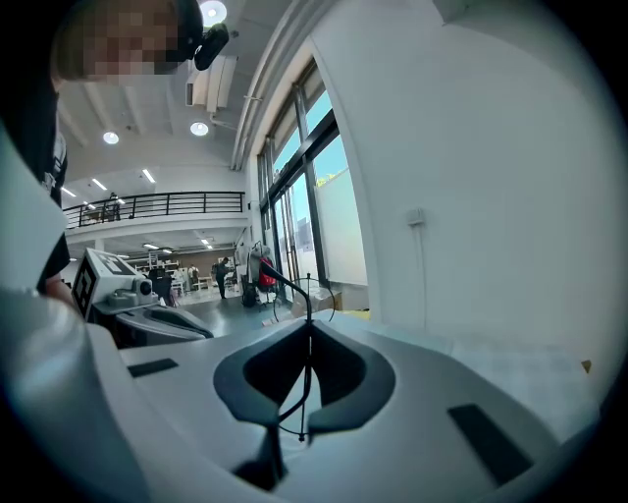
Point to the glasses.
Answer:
(295, 293)

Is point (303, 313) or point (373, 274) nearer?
point (373, 274)

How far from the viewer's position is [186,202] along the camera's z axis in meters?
3.880

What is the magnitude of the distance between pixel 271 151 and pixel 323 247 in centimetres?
338.5

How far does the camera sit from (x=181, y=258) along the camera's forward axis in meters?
4.208

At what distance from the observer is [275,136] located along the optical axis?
359.5cm

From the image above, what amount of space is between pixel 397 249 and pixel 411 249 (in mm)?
86

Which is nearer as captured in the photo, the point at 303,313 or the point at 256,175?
the point at 303,313

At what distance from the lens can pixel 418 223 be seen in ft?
2.295

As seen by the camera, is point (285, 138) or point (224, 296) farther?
point (224, 296)

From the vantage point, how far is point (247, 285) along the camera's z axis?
11.296 feet

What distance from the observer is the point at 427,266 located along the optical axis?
0.674 meters

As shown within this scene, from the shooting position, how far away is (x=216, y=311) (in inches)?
124.27

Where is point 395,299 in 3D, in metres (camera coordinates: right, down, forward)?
(0.525, 0.322, 0.837)

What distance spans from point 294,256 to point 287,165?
1.690 meters

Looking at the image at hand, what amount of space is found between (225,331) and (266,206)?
312.1cm

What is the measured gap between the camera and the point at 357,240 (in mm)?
1543

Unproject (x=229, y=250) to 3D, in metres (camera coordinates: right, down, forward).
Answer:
(-3.046, 0.065, 4.960)
